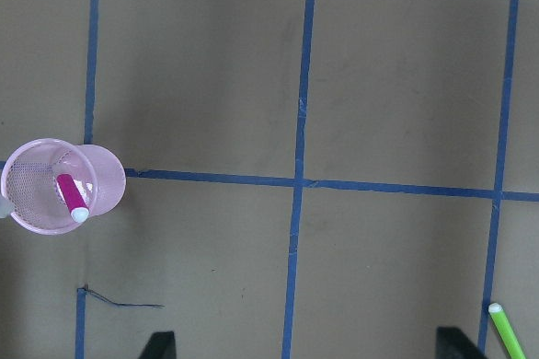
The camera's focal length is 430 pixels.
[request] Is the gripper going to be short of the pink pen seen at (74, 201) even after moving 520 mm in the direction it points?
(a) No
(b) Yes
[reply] (a)
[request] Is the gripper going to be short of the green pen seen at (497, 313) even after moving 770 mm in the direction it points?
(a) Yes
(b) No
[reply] (b)
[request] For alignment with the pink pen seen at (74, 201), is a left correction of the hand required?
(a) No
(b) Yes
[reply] (b)
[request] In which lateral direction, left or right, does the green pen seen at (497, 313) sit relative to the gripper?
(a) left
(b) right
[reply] (b)
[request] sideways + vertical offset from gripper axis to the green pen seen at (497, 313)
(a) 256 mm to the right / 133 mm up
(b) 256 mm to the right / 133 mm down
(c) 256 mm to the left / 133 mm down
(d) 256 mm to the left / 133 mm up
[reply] (b)
